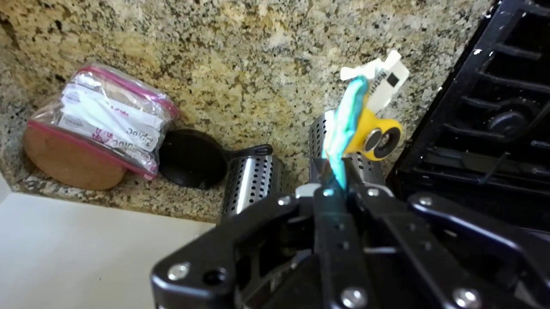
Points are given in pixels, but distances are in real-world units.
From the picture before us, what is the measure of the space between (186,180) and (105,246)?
192 mm

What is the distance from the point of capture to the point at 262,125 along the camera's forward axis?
0.61 metres

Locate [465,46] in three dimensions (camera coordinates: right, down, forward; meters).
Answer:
(0.286, -0.165, 0.480)

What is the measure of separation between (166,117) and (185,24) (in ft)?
0.54

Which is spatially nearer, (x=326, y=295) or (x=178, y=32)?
(x=326, y=295)

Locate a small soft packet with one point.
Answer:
[347,114]

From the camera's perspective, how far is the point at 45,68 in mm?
557

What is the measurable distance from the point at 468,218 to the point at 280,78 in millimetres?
460

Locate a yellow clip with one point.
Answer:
(373, 134)

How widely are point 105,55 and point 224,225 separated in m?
0.54

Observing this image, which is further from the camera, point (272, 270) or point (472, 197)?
point (472, 197)

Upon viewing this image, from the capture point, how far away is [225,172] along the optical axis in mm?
660

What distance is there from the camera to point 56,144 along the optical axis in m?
0.56

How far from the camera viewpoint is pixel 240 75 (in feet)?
1.77

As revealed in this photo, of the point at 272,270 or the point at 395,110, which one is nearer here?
the point at 272,270

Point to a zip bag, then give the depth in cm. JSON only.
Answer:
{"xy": [111, 120], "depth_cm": 52.3}

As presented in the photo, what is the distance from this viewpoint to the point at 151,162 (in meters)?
0.56

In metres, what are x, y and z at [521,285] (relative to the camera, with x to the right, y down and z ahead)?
(0.072, 0.039, 0.093)

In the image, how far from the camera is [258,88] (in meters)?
0.55

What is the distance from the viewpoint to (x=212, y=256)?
90 millimetres
